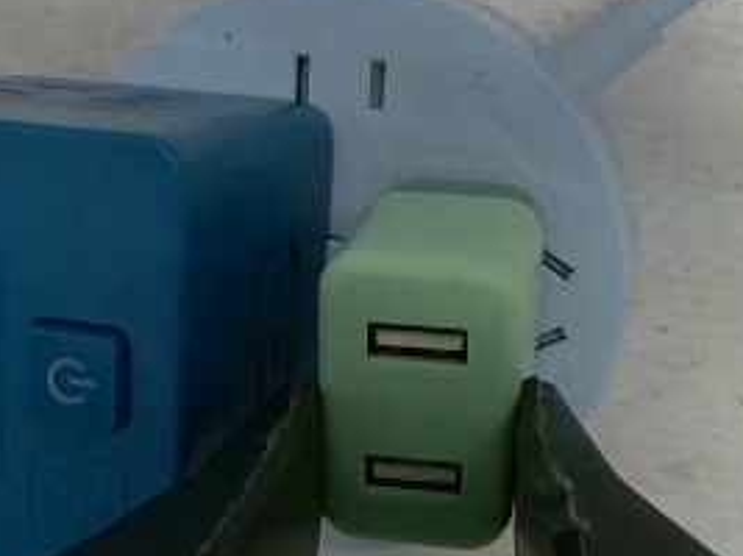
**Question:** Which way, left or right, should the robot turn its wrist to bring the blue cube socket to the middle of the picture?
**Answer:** Left

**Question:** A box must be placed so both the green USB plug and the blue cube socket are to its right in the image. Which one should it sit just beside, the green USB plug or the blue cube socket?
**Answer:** The blue cube socket

